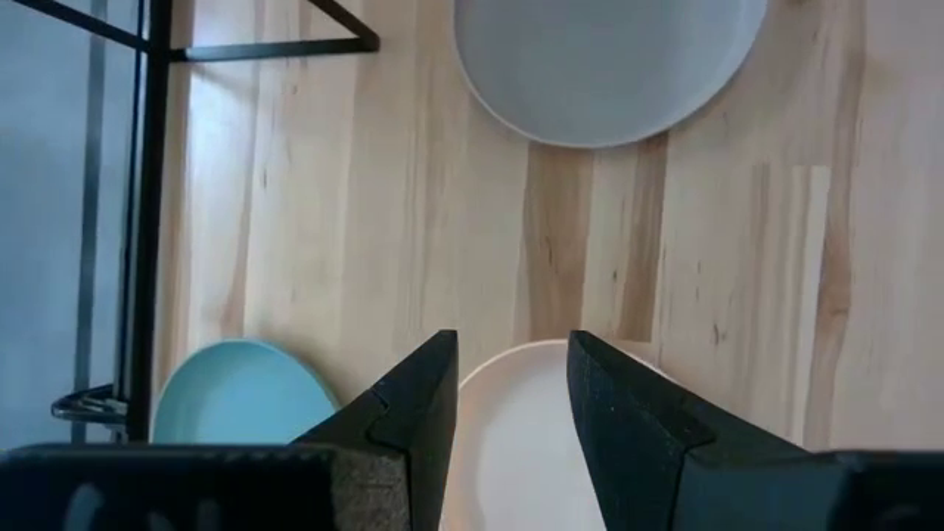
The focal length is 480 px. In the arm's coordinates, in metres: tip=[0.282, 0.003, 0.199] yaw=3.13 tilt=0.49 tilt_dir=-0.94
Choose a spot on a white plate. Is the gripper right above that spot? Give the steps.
White plate: at (592, 71)
Going straight down, the gripper lands at: (591, 311)
Error right in the image ≈ 0.003 m
Error up in the image ≈ 0.155 m
Image right, in the arm's axes = (cos(yaw), sin(yaw)) = (cos(3.13), sin(3.13)) = (-1.000, 0.012)
Image up, in the arm's axes = (-sin(yaw), cos(yaw)) = (-0.012, -1.000)
Move = error right × image right + error up × image up = 0.003 × (-1.000, 0.012) + 0.155 × (-0.012, -1.000) = (-0.005, -0.155) m
Goal = tip + move = (0.282, 0.003) + (-0.005, -0.155) = (0.277, -0.152) m
Length of the move = √((-0.005)² + (-0.155)²) = 0.155 m
Lined up (within 0.02 m)? 0.155 ≥ 0.02, so no
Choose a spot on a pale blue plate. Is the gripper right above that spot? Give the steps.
Pale blue plate: at (244, 397)
Going straight down, the gripper lands at: (591, 311)
Error right in the image ≈ -0.277 m
Error up in the image ≈ -0.074 m
Image right, in the arm's axes = (cos(yaw), sin(yaw)) = (cos(3.13), sin(3.13)) = (-1.000, 0.012)
Image up, in the arm's axes = (-sin(yaw), cos(yaw)) = (-0.012, -1.000)
Move = error right × image right + error up × image up = -0.277 × (-1.000, 0.012) + (-0.074) × (-0.012, -1.000) = (0.278, 0.071) m
Goal = tip + move = (0.282, 0.003) + (0.278, 0.071) = (0.560, 0.074) m
Length of the move = √(0.278² + 0.071²) = 0.287 m
Lined up (within 0.02 m)? 0.287 ≥ 0.02, so no
